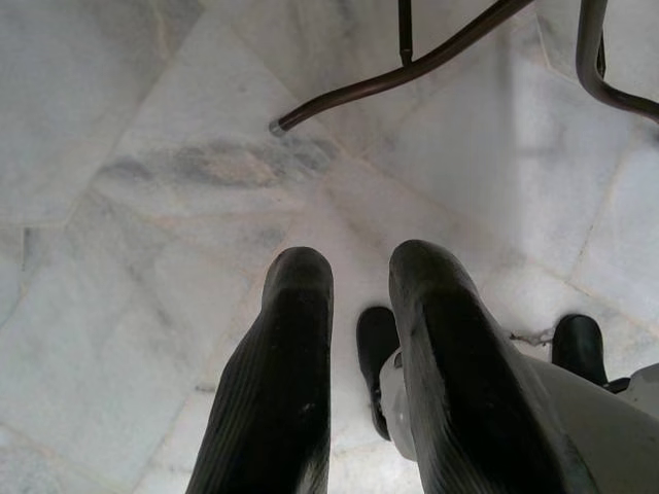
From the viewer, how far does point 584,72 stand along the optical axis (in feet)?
1.484

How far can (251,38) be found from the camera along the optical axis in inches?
26.39

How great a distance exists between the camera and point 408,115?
2.139ft

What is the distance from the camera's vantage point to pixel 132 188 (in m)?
0.657

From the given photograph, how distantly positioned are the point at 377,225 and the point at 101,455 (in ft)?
1.761

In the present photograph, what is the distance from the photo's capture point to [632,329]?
0.623 metres

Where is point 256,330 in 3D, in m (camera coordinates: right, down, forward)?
(-0.014, 0.015, 0.076)

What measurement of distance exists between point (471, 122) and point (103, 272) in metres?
0.616

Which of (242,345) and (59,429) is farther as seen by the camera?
(59,429)

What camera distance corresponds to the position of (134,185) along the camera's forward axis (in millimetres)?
658

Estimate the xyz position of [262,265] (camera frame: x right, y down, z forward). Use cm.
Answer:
(-10.7, 2.8, 63.9)

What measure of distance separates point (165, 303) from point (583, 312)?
2.076 feet

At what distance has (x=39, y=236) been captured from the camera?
655 mm

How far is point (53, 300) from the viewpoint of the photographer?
2.118 ft

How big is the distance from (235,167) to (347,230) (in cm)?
20.1

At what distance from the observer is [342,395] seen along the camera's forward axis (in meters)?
0.618

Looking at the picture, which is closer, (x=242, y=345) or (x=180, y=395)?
(x=242, y=345)

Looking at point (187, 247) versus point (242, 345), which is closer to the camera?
point (242, 345)

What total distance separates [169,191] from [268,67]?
0.252 m

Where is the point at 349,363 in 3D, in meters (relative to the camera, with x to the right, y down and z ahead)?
(0.025, 0.174, 0.622)

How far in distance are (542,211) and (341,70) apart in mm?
381
